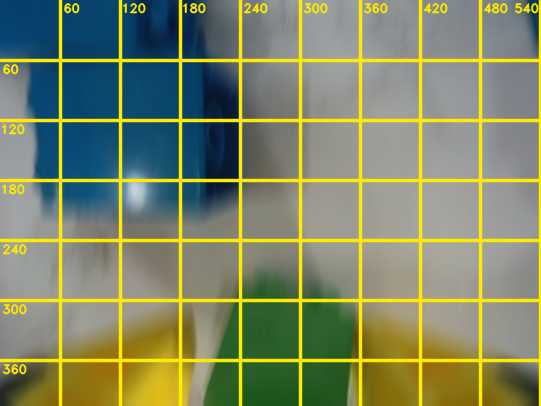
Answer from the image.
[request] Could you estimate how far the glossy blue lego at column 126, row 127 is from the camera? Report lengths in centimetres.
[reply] About 6.7 cm.
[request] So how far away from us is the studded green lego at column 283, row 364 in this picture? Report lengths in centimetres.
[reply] About 8.1 cm.
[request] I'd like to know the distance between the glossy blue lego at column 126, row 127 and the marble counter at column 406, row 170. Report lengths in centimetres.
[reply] About 7.0 cm.
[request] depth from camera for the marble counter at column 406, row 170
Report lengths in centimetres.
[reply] About 9.0 cm.
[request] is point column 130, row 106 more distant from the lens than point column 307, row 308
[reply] No.
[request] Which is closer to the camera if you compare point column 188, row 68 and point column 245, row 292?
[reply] Point column 188, row 68.
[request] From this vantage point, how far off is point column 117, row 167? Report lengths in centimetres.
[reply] About 6.8 cm.
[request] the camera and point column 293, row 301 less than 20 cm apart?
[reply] Yes.
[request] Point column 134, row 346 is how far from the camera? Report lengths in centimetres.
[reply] About 7.2 cm.
